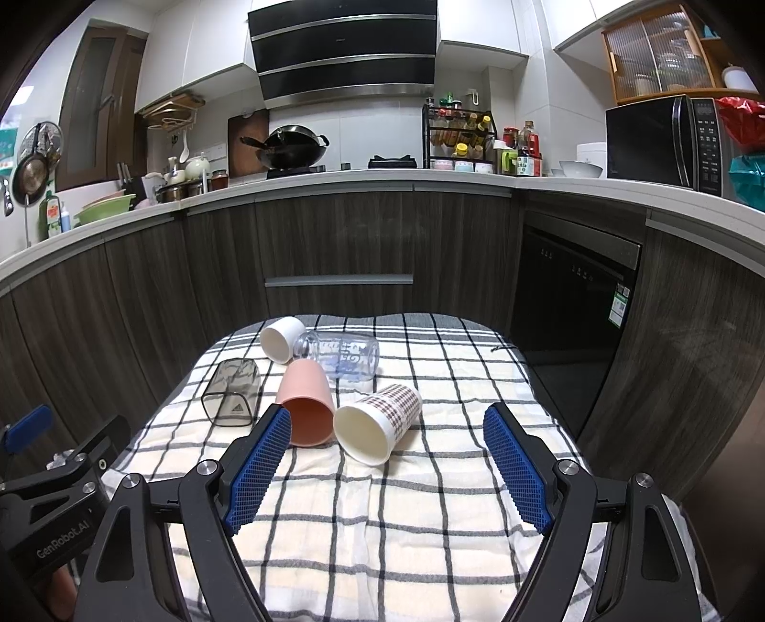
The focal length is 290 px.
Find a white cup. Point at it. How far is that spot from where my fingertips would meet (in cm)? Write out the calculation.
Where the fingertips would meet: pixel (389, 410), depth ≈ 12.9 cm
White cup: pixel (277, 338), depth ≈ 46.0 cm
Ahead = object depth − fingertip depth = 46.0 − 12.9 = 33.1 cm
Right of the fingertips ≈ -18.1 cm
Down from the fingertips ≈ -2.2 cm
Total distance = √(ahead² + right² + down²) = √(33.1² + (-18.1)² + (-2.2)²) = 37.8 cm
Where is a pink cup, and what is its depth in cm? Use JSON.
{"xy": [304, 392], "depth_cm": 30.6}
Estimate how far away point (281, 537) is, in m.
0.210
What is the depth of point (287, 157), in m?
1.073
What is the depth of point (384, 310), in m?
1.156
